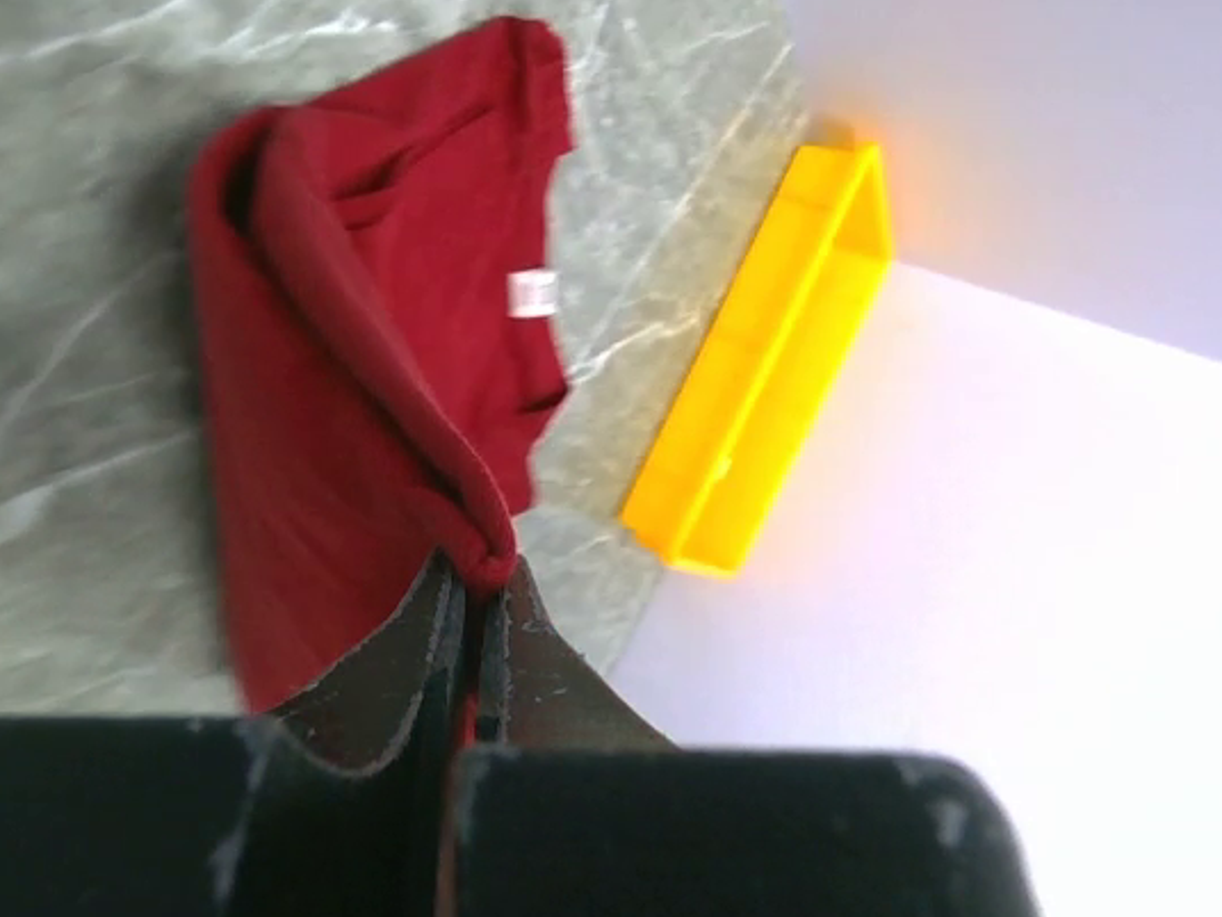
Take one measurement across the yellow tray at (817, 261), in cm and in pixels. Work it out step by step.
Actual span ≈ 36.3 cm
Opposite edges: (669, 564), (873, 146)
Span in the image = √((873 − 669)² + (564 − 146)²) = 465 px
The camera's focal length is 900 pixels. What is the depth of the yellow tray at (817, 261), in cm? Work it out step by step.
Distance = focal length × actual span / span in the image = 900 × 36.3 / 465 = 70.3 cm
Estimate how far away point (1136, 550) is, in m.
0.790
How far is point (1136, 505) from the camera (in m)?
0.797
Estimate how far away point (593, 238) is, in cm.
52.2
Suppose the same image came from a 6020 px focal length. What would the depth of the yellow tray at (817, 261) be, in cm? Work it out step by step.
Distance = focal length × actual span / span in the image = 6020 × 36.3 / 465 = 469.9 cm
